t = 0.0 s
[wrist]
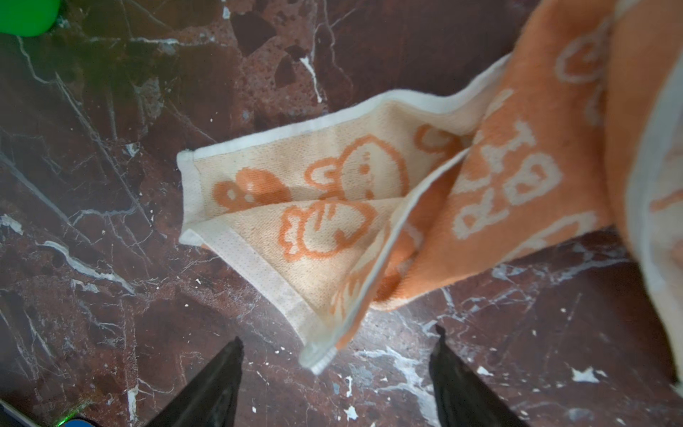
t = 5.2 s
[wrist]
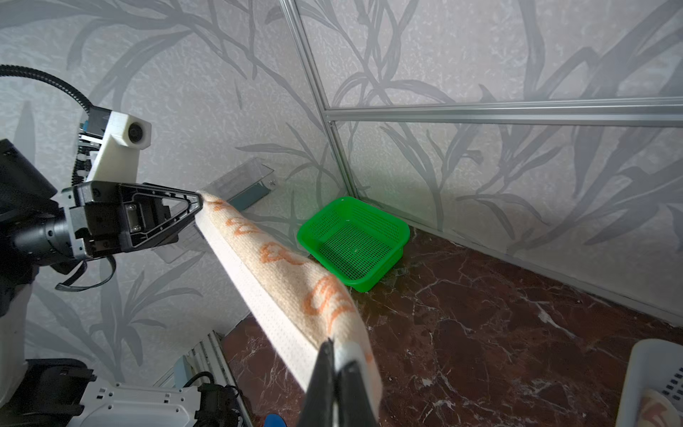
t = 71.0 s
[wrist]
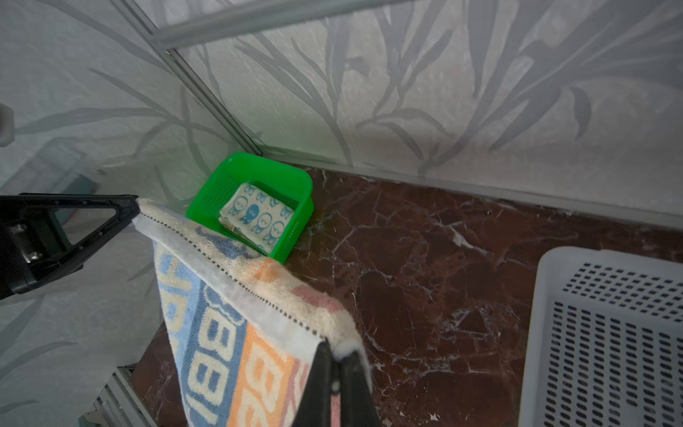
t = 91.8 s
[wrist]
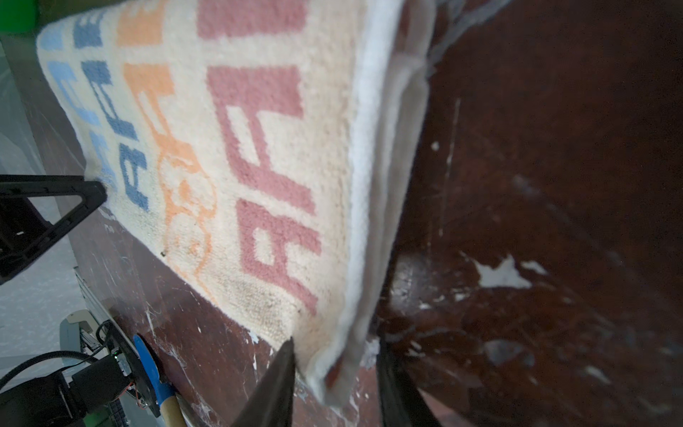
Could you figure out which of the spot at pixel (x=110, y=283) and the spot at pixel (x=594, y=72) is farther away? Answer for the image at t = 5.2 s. The spot at pixel (x=110, y=283) is the more distant one.
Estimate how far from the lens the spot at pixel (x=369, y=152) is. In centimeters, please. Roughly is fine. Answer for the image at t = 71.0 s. The depth is 62 centimetres.
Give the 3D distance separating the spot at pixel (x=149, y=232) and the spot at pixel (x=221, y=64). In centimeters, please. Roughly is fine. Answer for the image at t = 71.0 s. 55 centimetres or so.
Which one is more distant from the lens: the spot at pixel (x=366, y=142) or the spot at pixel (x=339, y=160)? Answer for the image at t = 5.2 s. I'd go with the spot at pixel (x=339, y=160).
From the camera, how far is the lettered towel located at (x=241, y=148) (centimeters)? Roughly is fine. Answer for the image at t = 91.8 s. 8 centimetres from the camera.
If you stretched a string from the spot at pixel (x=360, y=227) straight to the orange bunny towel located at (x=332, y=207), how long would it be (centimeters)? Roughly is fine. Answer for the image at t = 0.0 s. Approximately 2 centimetres.
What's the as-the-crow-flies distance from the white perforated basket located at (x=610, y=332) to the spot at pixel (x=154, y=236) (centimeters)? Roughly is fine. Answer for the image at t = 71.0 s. About 59 centimetres, straight-line.
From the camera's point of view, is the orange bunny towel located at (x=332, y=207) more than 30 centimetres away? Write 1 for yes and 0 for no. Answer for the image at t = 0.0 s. 0
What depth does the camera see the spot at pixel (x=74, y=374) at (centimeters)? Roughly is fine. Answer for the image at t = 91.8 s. Somewhere near 37 centimetres.
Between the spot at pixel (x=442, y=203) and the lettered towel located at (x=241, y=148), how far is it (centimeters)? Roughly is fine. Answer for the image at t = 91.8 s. Around 6 centimetres.
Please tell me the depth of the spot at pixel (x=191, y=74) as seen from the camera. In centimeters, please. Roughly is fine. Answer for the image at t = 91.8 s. That's 7 centimetres.
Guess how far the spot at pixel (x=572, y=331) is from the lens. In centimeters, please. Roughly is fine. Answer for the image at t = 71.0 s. 37 centimetres or so.
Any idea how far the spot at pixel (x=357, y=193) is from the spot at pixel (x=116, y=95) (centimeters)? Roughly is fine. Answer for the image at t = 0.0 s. Best guess: 20 centimetres.
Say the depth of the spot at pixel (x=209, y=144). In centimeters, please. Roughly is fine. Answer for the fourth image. Approximately 9 centimetres.
